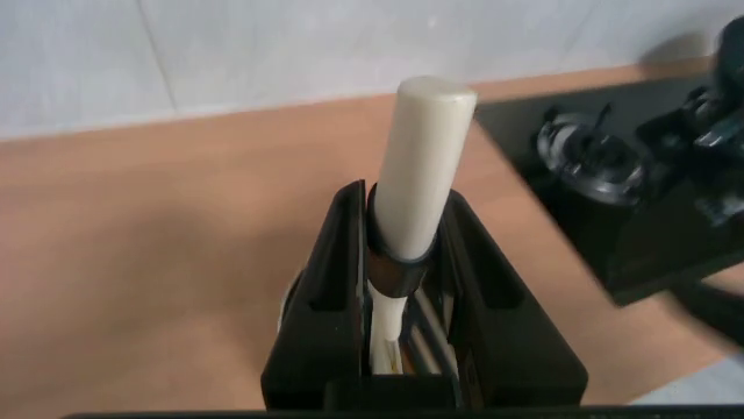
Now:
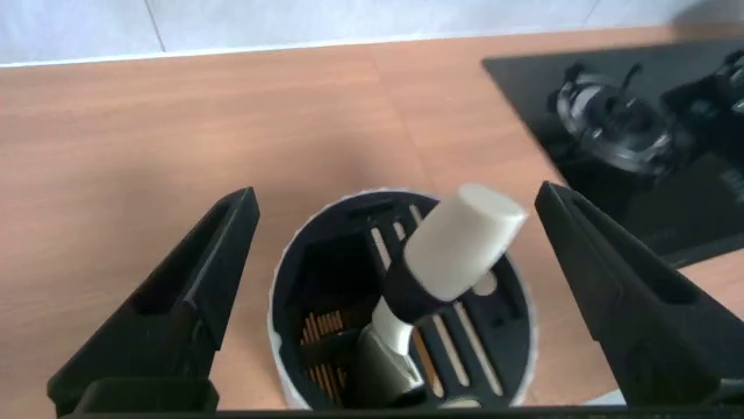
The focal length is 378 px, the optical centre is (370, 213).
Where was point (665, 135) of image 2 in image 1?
[639, 168]
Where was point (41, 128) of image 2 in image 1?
[69, 189]
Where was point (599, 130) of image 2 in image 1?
[577, 166]
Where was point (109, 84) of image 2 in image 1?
[129, 145]
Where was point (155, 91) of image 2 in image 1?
[170, 149]
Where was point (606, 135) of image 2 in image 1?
[584, 170]
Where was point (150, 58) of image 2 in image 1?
[165, 119]
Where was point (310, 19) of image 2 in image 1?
[310, 77]
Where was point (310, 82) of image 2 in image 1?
[312, 133]
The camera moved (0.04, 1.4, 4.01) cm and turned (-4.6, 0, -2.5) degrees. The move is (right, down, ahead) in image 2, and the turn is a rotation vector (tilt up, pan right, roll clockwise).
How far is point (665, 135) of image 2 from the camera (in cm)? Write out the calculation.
In image 1: (639, 168)
Lens distortion: small
With the camera's turn undone = (639, 168) rotated by (4.6, 0, 2.5) degrees = (645, 149)
Parallax in x = 645 - 665 = -20 px
Pixels from centre = 645 - 370 = 275 px
Depth = (focal length · move right - pixels from centre · move ahead) / parallax = (378 · 0.04 - 275 · 4.01) / (-20) = (15.12 - 1102.75) / (-20) = -1087.63 / (-20) = 54.4 cm
